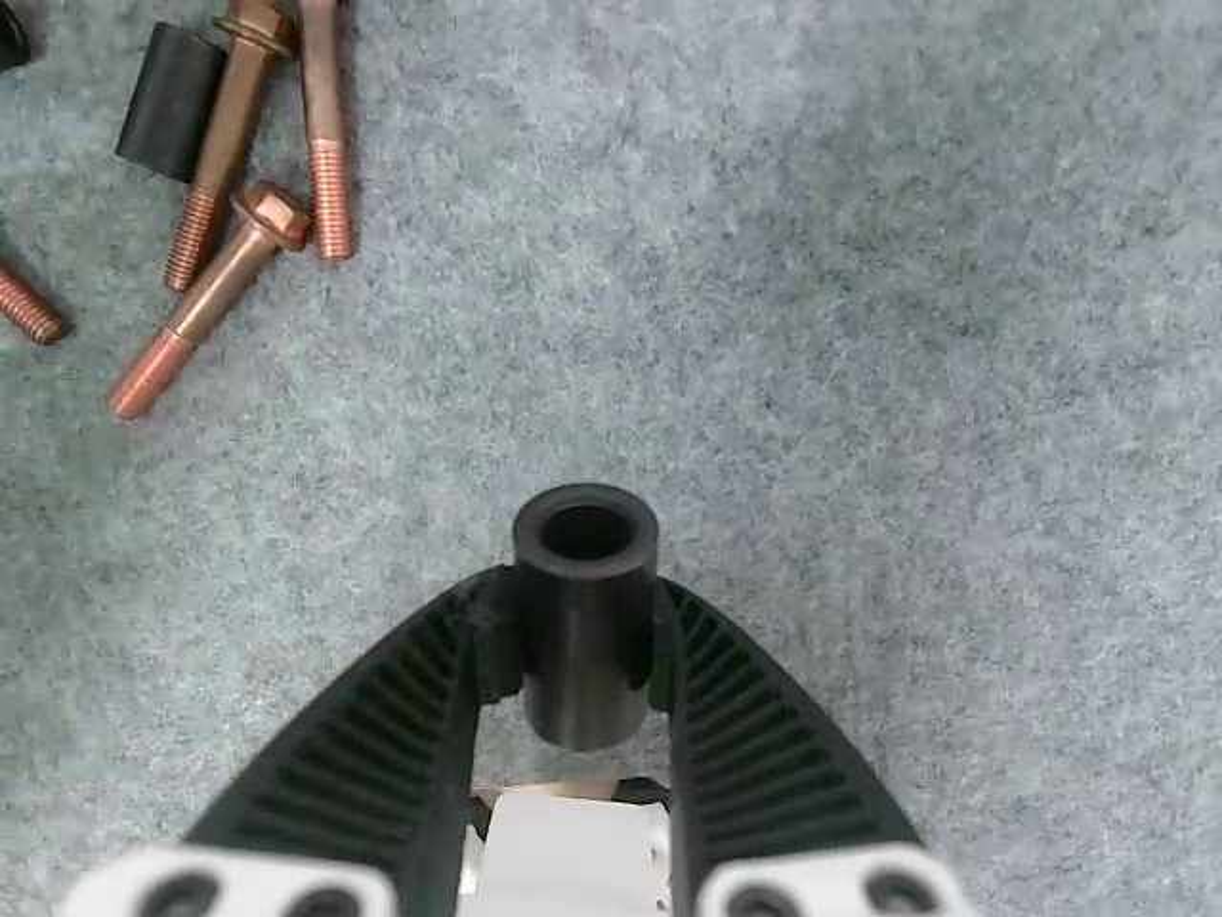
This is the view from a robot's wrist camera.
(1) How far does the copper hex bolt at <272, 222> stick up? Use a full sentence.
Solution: As it sits, the copper hex bolt at <272, 222> is 0.6 inches tall.
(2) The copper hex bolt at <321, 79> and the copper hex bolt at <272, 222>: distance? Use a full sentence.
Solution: The distance from the copper hex bolt at <321, 79> to the copper hex bolt at <272, 222> is 1.5 inches.
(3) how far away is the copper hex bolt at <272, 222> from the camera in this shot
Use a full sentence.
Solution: From the lens, the copper hex bolt at <272, 222> is about 8.5 inches away.
